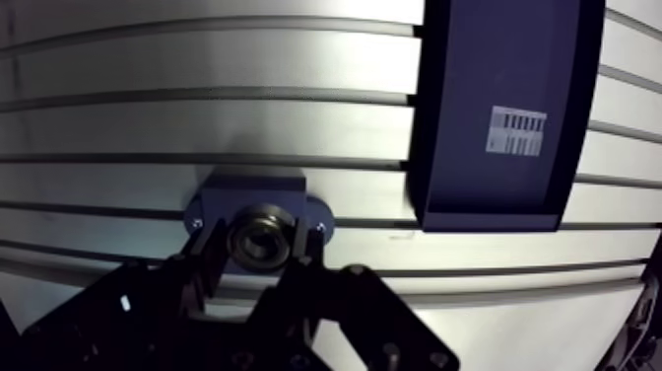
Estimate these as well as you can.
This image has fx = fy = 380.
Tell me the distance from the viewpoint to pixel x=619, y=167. Close to 28.0 centimeters.
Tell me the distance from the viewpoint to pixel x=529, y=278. Close to 33.3 centimeters.
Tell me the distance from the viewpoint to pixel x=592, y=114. Close to 25.8 centimeters.
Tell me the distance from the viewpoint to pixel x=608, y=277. Close to 34.2 centimeters.
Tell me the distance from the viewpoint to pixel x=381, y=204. Close to 29.2 centimeters.
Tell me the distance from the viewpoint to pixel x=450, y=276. Close to 32.8 centimeters.
